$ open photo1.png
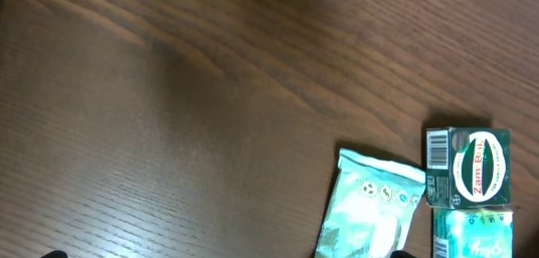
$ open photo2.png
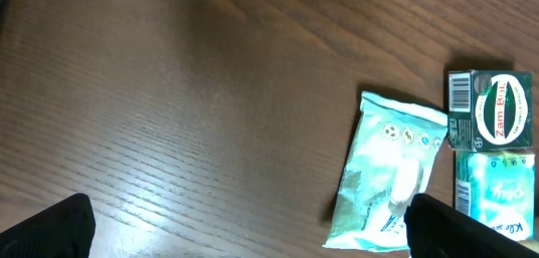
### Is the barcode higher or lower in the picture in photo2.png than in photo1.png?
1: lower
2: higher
2: higher

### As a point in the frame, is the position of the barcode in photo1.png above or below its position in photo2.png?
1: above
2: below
2: below

